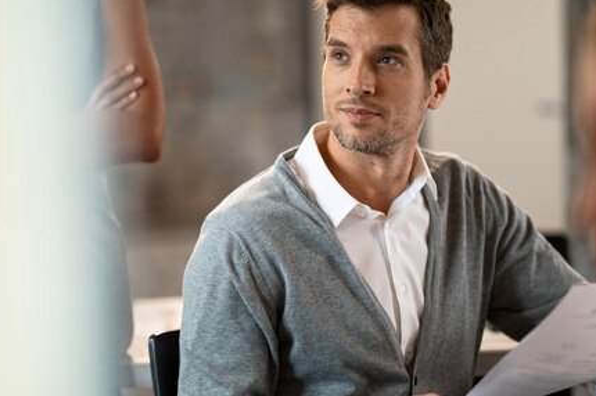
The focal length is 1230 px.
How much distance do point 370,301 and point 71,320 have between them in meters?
0.57

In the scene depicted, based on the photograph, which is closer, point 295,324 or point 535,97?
point 295,324

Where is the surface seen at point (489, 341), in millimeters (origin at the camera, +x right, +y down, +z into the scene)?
(305, 228, 1963)

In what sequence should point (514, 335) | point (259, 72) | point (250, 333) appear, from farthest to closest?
point (259, 72) → point (514, 335) → point (250, 333)

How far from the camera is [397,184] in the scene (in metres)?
1.64

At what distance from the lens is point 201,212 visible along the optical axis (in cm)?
623

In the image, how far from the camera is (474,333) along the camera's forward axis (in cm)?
163

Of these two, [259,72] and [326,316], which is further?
[259,72]

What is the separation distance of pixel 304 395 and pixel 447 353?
0.20 m

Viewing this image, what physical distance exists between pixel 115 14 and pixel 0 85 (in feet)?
1.20

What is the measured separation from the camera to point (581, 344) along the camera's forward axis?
4.11 feet

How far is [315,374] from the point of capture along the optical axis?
58.4 inches

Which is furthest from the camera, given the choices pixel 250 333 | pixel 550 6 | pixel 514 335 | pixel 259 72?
pixel 259 72

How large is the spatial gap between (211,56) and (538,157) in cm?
177

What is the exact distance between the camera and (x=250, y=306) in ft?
4.64

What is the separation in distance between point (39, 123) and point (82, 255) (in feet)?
0.72

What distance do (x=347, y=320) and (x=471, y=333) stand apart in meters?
0.22

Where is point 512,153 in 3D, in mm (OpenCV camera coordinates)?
(898, -189, 5199)

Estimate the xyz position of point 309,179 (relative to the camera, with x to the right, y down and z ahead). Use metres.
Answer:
(0.01, -0.02, 1.55)

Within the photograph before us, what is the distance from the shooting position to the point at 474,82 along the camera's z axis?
207 inches

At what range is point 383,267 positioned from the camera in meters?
1.56

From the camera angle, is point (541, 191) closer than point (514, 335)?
No

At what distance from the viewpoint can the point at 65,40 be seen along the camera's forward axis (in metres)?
1.88
